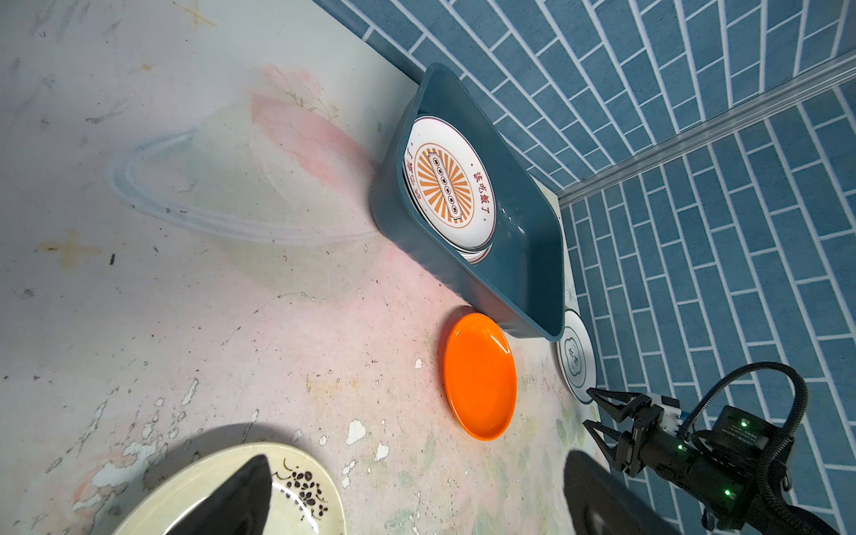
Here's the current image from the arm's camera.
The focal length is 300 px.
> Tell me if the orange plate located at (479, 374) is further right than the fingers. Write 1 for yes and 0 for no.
1
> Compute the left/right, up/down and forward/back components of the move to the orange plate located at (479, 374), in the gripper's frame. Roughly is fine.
9 cm right; 19 cm down; 26 cm forward
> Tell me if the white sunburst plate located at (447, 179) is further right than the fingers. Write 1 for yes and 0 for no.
1
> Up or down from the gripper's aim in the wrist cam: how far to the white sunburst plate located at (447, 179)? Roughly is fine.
3 cm up
